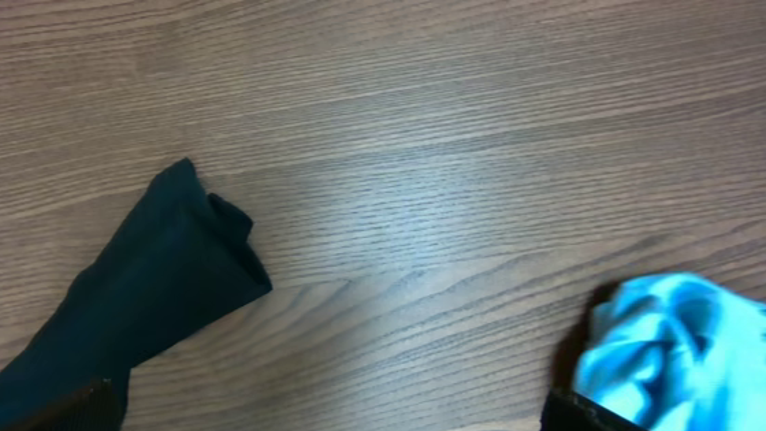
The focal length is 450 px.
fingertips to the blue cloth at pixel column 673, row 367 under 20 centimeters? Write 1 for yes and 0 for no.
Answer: 0
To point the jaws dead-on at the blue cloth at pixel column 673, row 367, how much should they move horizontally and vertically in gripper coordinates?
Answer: right by 22.3 centimeters; down by 12.4 centimeters
